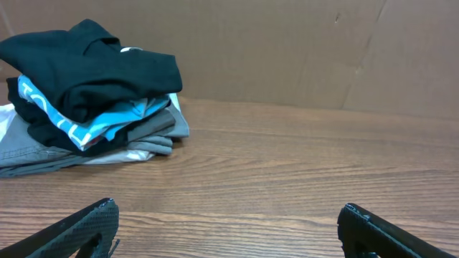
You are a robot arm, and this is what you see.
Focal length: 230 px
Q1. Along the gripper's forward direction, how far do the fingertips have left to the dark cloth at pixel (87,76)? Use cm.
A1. 21.0 cm

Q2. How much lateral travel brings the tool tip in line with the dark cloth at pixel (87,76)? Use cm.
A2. Left by 17.5 cm

